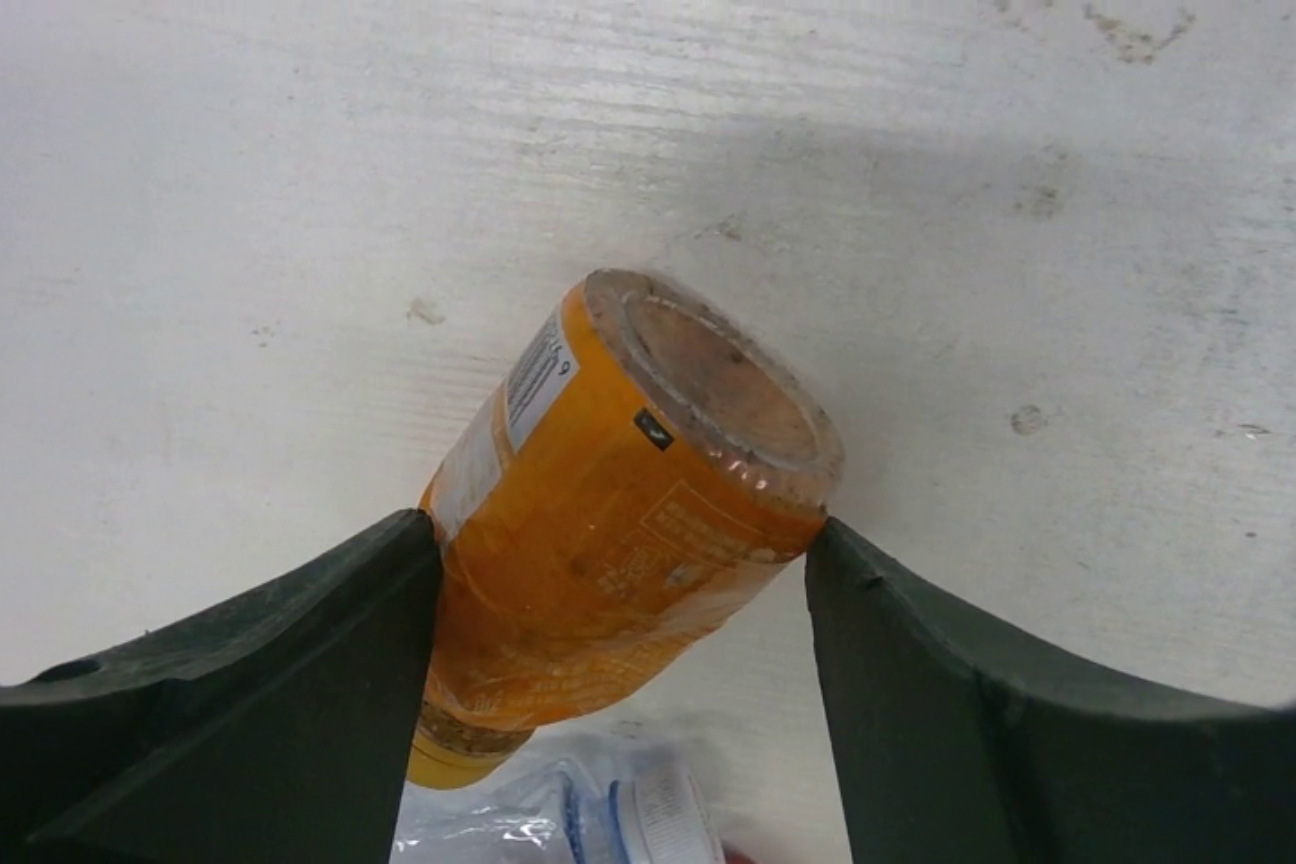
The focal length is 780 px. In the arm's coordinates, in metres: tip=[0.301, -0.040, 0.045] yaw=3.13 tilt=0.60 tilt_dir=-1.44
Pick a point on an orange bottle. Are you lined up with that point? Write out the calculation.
Orange bottle: at (636, 477)
Where the gripper would land if it went straight down: (618, 529)
Gap right in the image ≈ 0.007 m
Gap up in the image ≈ 0.021 m
Image right, in the arm's axes = (cos(yaw), sin(yaw)) = (cos(3.13), sin(3.13)) = (-1.000, 0.012)
Image up, in the arm's axes = (-sin(yaw), cos(yaw)) = (-0.012, -1.000)
Move = gap right · image right + gap up · image up = 0.007 · (-1.000, 0.012) + 0.021 · (-0.012, -1.000) = (-0.007, -0.021) m
Target = tip + move = (0.301, -0.040) + (-0.007, -0.021) = (0.294, -0.061) m
Distance to move = √((-0.007)² + (-0.021)²) = 0.022 m
Lined up (within 0.02 m)? 0.022 ≥ 0.02, so no
